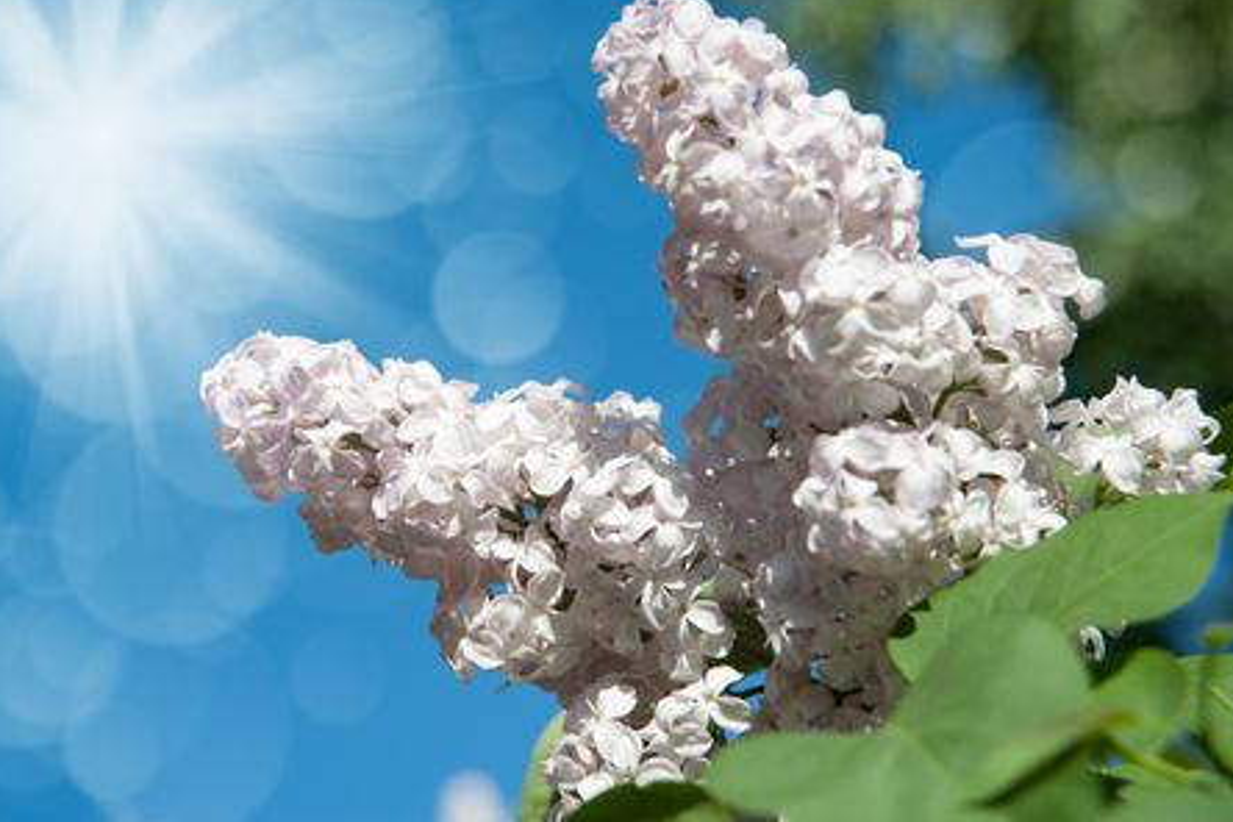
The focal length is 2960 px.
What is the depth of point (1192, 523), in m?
0.618
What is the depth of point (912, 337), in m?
0.682
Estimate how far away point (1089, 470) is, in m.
0.724
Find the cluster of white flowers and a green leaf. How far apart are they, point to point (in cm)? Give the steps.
Cluster of white flowers: at (504, 534), depth ≈ 74.8 cm
Green leaf: at (1081, 573), depth ≈ 62.4 cm
Offset in the image plane ≈ 12.3 cm
Depth offset = 74.8 - 62.4 = 12.4 cm
Total distance = √(offset in the image plane² + depth offset²) = √(12.3² + 12.4²) = 17.5 cm
